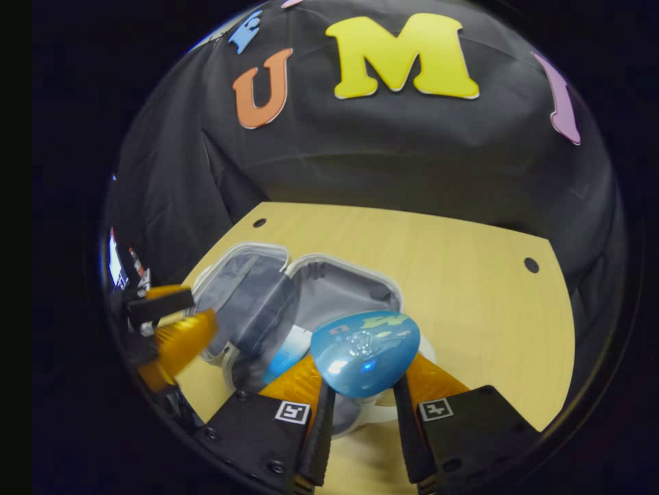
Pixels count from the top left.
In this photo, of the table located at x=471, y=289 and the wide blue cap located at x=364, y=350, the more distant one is the table.
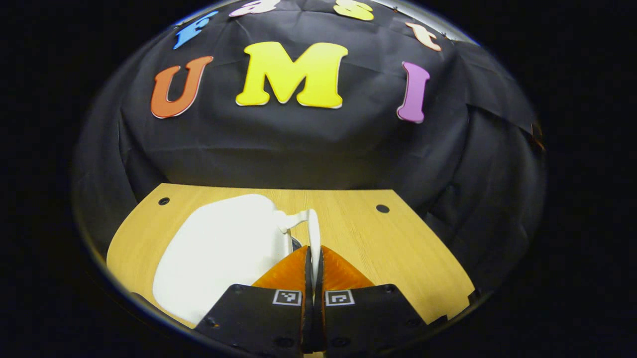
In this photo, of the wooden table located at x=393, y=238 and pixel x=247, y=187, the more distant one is pixel x=247, y=187.
